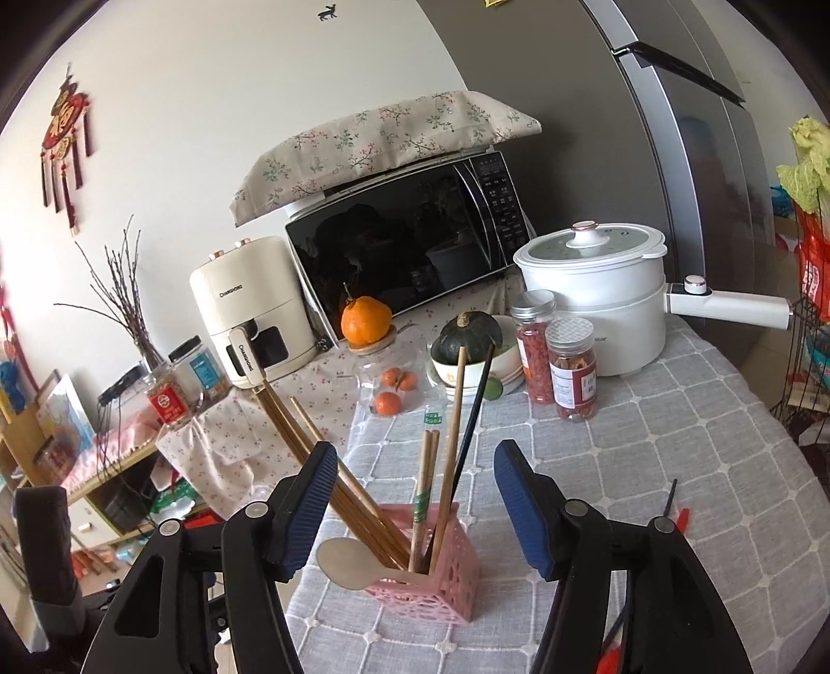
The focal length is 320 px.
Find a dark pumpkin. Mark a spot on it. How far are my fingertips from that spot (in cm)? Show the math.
Where the fingertips would meet: pixel (420, 452), depth: about 12.9 cm
Dark pumpkin: pixel (473, 331), depth: about 45.8 cm
Ahead = object depth - fingertip depth = 45.8 - 12.9 = 32.9 cm
Right of the fingertips: about 8.1 cm
Down from the fingertips: about -8.5 cm
Total distance = sqrt(ahead^2 + right^2 + down^2) = sqrt(32.9^2 + 8.1^2 + (-8.5)^2) = 34.9 cm
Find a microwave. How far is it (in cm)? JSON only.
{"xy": [404, 237], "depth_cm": 55.2}
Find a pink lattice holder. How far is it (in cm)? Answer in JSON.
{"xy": [445, 598], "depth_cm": 17.6}
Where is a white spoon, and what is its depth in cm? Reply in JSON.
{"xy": [350, 565], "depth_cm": 17.3}
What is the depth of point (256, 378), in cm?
55.7
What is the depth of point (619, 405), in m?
0.350
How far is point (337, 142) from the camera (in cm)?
43.9
